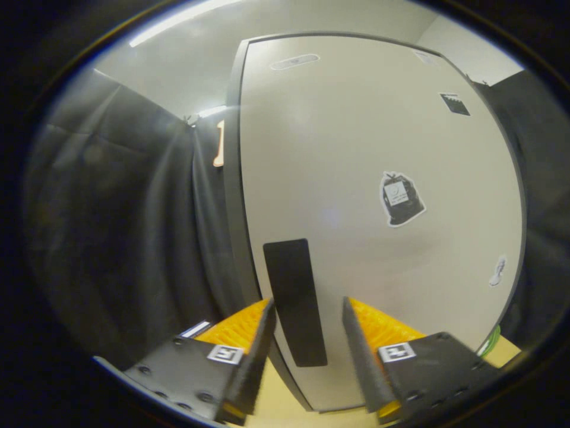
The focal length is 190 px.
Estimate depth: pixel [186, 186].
0.823 meters
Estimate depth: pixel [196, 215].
0.832 meters
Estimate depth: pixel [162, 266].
0.640 meters
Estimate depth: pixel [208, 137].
0.888 meters
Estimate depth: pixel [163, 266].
0.641 meters
